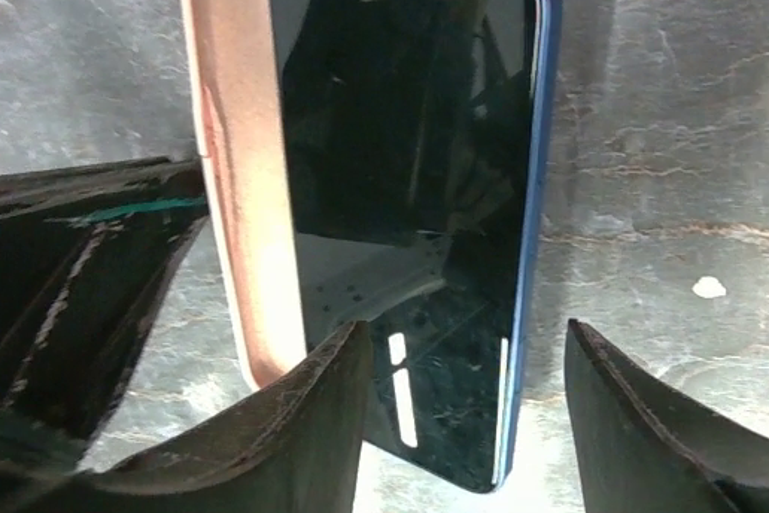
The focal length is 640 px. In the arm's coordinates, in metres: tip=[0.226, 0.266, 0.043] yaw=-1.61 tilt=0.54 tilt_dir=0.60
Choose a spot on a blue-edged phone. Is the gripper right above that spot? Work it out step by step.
Blue-edged phone: at (415, 14)
Spot straight below the gripper: (491, 301)
Offset right in the image ~ -0.016 m
Offset up in the image ~ 0.069 m
Image right, in the arm's axes = (cos(yaw), sin(yaw)) = (cos(-1.61), sin(-1.61)) = (-0.039, -0.999)
Image up, in the arm's axes = (-sin(yaw), cos(yaw)) = (0.999, -0.039)
Move = offset right * image right + offset up * image up = -0.016 * (-0.039, -0.999) + 0.069 * (0.999, -0.039) = (0.070, 0.013) m
Goal = tip + move = (0.226, 0.266) + (0.070, 0.013) = (0.296, 0.279) m
Length of the move = sqrt(0.070**2 + 0.013**2) = 0.071 m
Lined up (within 0.02 m)? 0.071 >= 0.02, so no
